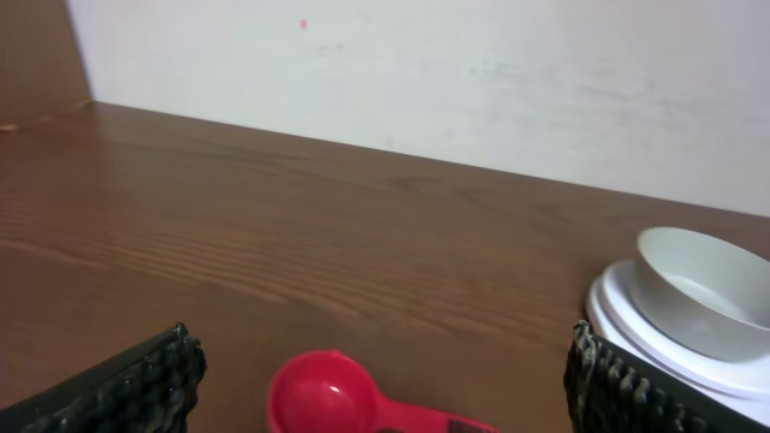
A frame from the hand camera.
Sorting the image centre and the white scale at (734, 383) by x ascending, which comes first, the centre or the object?
the centre
Which vertical edge of the frame is the closest one to the bowl at (699, 288), left or right?
right
If this photo were cropped to just its right half, would most of the bowl at (699, 288) survive the crop?
yes
Is a leftward sweep from the image centre the one that risks meeting the white scale at (734, 383)?
no
